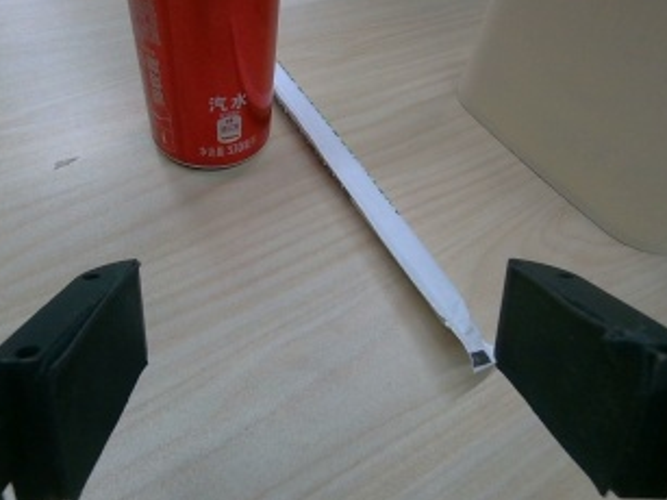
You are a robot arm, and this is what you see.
Prompt: i need the depth for the can at pixel [207, 77]
(in centimeters)
Response: approx. 17.4 cm

Prompt: Estimate how far from the lens the spot at [433, 444] is. (in centimeters)
Response: approx. 15.7 cm

Prompt: Quick one: depth of the wrapped straw at pixel [466, 344]? (in centimeters)
Response: approx. 16.7 cm

Prompt: From this vantage point, how far off is the spot at [350, 246]? (in centimeters)
Response: approx. 19.9 cm

